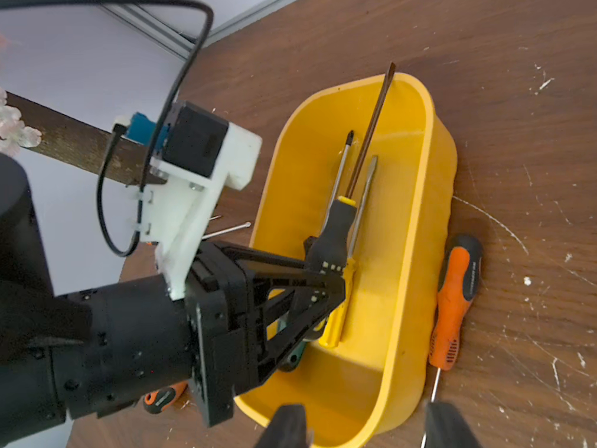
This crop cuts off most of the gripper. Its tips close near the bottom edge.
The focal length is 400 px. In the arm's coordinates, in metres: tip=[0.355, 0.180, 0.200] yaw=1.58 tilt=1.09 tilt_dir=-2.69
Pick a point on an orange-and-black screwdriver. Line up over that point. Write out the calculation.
Orange-and-black screwdriver: pixel (465, 249)
Where the gripper would land: (560, 425)
Gap right in the picture ≈ -0.031 m
Gap up in the picture ≈ 0.096 m
Picture right, in the arm's axes = (cos(yaw), sin(yaw)) = (cos(1.58), sin(1.58)) = (-0.009, 1.000)
Picture up, in the arm's axes = (-sin(yaw), cos(yaw)) = (-1.000, -0.009)
Move = gap right × picture right + gap up × picture up = -0.031 × (-0.009, 1.000) + 0.096 × (-1.000, -0.009) = (-0.096, -0.032) m
New position = tip + move = (0.355, 0.180) + (-0.096, -0.032) = (0.259, 0.148) m
Length of the move = √((-0.096)² + (-0.032)²) = 0.101 m
Lined up to begin with (within 0.02 m)? 0.101 ≥ 0.02, so no
